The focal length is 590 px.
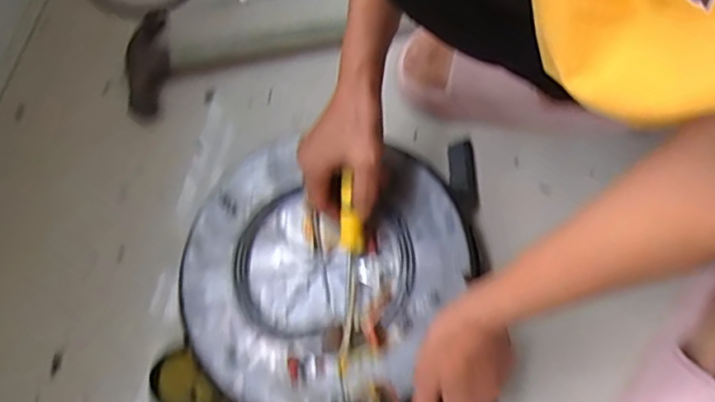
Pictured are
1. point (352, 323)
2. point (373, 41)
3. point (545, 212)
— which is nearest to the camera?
point (373, 41)

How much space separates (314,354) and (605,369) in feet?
0.875

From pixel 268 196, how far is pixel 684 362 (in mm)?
380

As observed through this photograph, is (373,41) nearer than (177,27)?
Yes

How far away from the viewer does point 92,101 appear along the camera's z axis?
0.633 meters

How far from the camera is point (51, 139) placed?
610 mm

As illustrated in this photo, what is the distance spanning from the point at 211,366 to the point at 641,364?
375mm

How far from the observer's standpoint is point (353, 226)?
0.505 m

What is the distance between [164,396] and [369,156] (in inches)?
11.40

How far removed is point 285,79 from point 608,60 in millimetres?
412

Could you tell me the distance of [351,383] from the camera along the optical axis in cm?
49.5

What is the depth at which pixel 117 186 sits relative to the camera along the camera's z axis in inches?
24.28

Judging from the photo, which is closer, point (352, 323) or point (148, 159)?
point (352, 323)

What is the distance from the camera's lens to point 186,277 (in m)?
0.541

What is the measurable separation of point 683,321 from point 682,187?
0.264m

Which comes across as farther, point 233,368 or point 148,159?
point 148,159

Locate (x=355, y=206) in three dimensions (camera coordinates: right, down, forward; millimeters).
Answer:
(-2, 4, 496)

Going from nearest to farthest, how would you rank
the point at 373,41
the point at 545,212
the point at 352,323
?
the point at 373,41, the point at 352,323, the point at 545,212

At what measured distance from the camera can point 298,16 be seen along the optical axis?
65.4cm

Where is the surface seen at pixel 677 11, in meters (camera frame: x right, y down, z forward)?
(0.136, -0.081, 0.251)

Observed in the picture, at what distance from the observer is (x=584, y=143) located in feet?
1.963

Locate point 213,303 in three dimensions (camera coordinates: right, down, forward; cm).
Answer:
(-13.0, 9.1, 53.3)

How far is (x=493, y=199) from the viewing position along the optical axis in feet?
1.980
